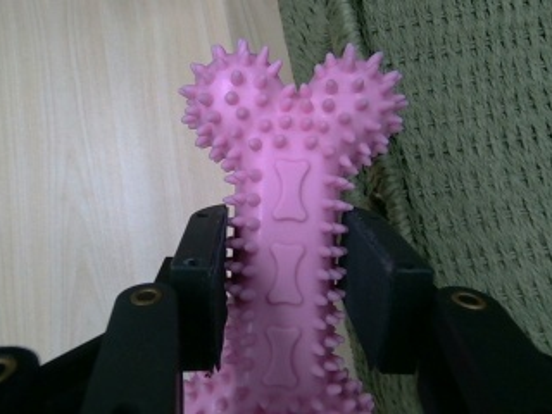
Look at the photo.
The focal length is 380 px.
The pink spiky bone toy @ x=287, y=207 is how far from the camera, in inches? 3.0 in
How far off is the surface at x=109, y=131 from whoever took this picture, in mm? 272 mm
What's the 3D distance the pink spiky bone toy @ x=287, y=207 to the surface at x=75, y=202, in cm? 23.7 cm
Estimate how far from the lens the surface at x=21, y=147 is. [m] 0.268 m
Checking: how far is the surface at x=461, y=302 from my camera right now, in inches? 2.6 in
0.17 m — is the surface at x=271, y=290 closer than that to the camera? yes
